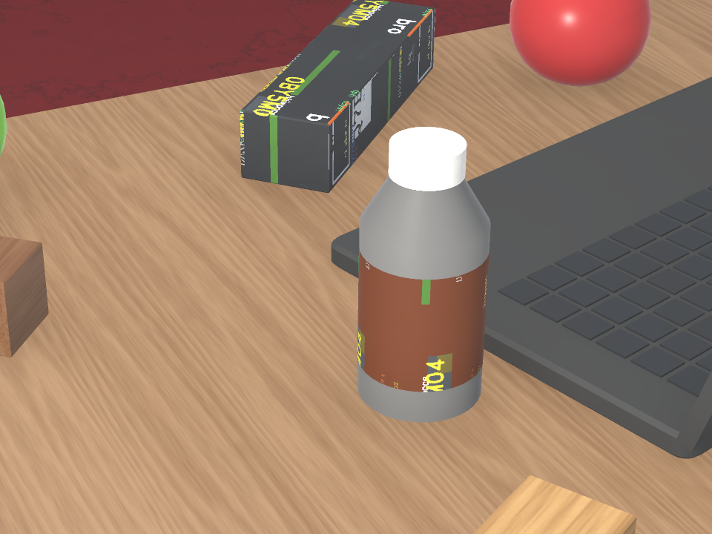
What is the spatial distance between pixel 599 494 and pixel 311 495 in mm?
110

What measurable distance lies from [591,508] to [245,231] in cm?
31.5

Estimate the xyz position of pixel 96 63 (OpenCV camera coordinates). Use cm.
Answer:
(-48.4, -38.0, 312.7)

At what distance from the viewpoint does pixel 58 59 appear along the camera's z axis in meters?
3.140

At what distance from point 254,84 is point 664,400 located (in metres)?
0.383

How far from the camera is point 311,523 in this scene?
0.623 meters

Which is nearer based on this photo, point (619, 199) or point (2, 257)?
point (2, 257)

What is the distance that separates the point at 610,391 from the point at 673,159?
0.222 meters

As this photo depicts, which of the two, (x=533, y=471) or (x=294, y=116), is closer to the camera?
(x=533, y=471)

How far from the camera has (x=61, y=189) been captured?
855 millimetres

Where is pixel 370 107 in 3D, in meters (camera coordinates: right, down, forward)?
(0.008, -0.085, 0.893)

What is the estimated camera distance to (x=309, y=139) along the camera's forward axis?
33.16 inches

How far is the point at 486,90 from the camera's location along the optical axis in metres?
0.968

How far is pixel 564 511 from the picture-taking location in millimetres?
547

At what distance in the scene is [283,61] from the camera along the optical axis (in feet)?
10.322

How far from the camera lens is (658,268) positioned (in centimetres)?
76.6

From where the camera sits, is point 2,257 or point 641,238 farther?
point 641,238
